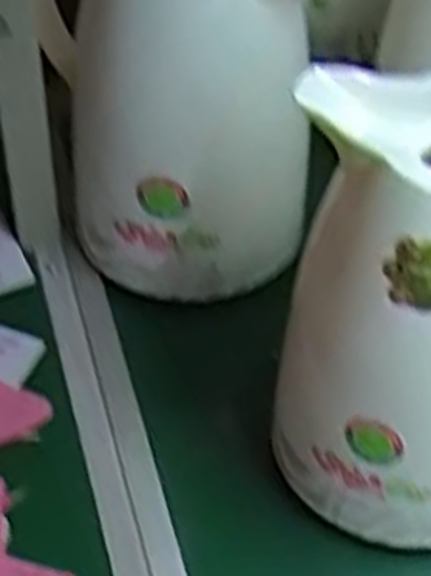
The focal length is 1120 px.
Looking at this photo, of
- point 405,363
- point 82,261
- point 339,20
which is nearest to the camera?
point 405,363

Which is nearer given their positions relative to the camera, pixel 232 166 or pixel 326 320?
pixel 326 320

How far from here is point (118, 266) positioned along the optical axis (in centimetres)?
75.0

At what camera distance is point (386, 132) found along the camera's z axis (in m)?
0.547

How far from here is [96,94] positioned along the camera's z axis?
72.4 cm

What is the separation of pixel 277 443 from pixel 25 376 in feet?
0.585

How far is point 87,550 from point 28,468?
6.5cm

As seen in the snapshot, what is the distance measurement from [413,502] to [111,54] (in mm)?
323

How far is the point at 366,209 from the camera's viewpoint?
525 mm

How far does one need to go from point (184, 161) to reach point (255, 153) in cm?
4.5

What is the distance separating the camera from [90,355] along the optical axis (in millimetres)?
745

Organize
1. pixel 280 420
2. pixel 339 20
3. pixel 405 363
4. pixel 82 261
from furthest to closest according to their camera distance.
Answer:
pixel 339 20, pixel 82 261, pixel 280 420, pixel 405 363

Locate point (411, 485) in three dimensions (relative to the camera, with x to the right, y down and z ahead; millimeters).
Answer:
(105, 106, 593)

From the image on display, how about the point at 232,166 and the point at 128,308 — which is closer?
the point at 232,166

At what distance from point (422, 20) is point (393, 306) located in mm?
291

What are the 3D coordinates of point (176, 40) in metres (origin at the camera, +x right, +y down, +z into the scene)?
(-0.023, -0.143, 0.686)

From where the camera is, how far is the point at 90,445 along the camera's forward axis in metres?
0.690

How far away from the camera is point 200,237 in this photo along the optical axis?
2.400 feet

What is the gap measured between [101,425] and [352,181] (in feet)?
0.835

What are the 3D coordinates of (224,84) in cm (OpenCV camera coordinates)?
(0.5, -11.9, 69.2)

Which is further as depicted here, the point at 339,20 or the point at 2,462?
the point at 339,20

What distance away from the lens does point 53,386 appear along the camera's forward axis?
2.388 feet

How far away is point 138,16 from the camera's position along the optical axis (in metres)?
0.685
